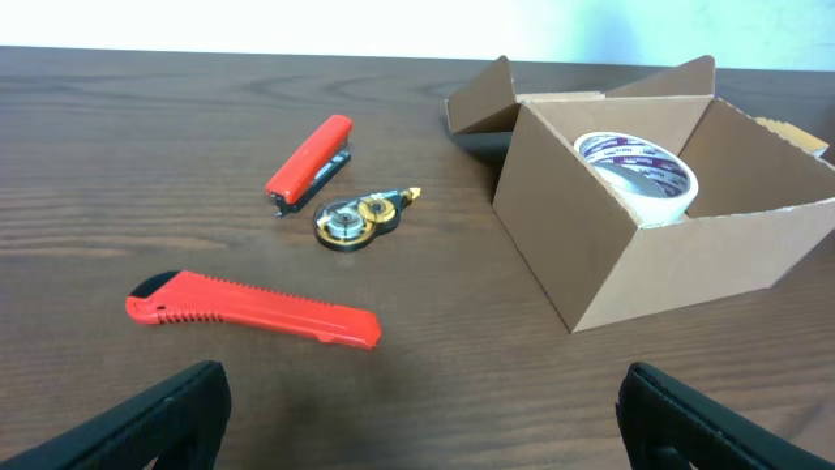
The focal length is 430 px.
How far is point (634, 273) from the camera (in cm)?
24.8
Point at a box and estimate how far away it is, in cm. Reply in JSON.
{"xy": [621, 269], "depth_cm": 24.0}
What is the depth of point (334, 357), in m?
0.249
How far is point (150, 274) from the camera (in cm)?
27.6
